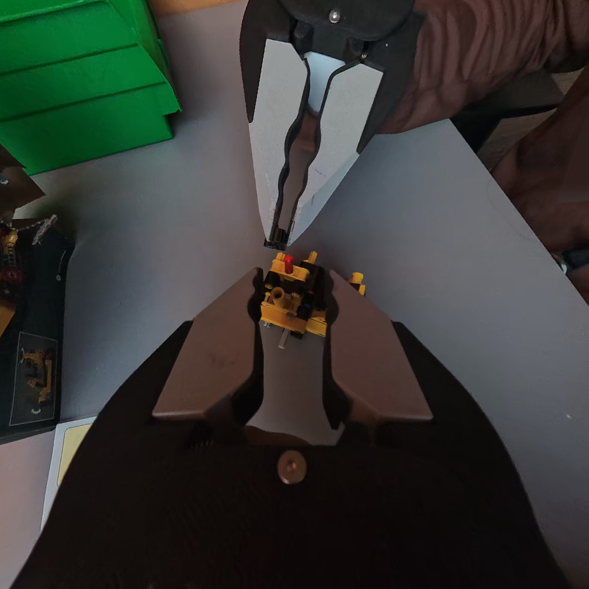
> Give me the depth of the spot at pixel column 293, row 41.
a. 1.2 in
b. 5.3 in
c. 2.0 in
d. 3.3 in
b. 5.3 in
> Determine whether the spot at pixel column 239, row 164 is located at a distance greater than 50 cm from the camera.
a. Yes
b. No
b. No
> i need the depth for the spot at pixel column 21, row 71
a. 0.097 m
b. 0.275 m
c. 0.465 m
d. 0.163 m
d. 0.163 m
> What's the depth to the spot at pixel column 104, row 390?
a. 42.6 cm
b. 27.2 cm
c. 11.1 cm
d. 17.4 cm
d. 17.4 cm
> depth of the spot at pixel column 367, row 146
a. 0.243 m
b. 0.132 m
a. 0.243 m
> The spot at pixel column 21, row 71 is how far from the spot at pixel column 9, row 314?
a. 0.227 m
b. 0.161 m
b. 0.161 m
